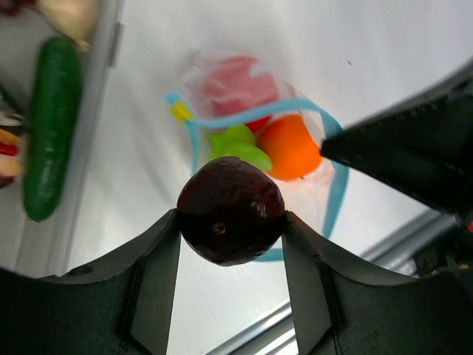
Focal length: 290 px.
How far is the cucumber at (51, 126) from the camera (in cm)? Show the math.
True size ≈ 17.0 cm
Edge pixels: (36, 220), (66, 38)
Size in the image = √((66 - 36)² + (220 - 38)²) = 184 px
Depth = focal length × true size / size in the image = 290 × 17.0 / 184 = 26.8 cm
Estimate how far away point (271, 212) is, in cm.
13.0
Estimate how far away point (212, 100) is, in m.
0.333
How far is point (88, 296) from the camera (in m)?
0.052
